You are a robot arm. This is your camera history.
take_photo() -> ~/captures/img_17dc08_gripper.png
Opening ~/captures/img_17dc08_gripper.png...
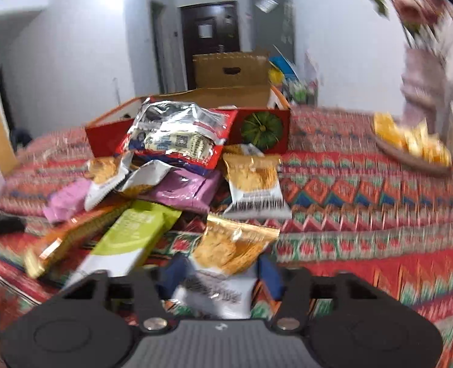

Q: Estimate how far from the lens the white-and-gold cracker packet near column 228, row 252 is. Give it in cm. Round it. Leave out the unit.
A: 13
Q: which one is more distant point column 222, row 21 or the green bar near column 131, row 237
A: point column 222, row 21
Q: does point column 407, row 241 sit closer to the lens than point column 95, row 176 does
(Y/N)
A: Y
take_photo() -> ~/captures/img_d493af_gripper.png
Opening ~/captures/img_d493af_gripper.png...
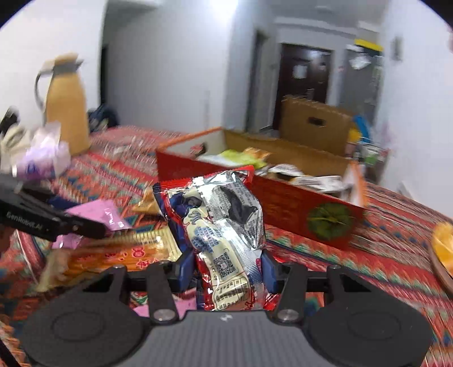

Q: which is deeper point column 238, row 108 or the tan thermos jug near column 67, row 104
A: point column 238, row 108
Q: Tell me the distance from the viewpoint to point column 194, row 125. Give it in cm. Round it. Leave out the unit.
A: 279
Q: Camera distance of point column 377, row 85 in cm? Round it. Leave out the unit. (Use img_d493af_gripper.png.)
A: 179
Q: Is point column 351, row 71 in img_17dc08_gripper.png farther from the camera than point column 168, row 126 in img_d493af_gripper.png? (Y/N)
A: N
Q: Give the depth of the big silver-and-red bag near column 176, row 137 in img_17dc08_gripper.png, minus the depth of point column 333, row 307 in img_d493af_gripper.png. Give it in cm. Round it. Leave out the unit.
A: 19
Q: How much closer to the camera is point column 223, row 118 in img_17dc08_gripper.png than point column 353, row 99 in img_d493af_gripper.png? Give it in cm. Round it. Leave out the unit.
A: 180
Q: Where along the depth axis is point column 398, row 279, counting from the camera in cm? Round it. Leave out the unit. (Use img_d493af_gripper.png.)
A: 19
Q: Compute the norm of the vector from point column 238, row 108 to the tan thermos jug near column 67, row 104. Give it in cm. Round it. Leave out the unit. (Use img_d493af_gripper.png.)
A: 280
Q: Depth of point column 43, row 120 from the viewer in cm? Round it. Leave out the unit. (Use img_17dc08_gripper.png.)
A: 256
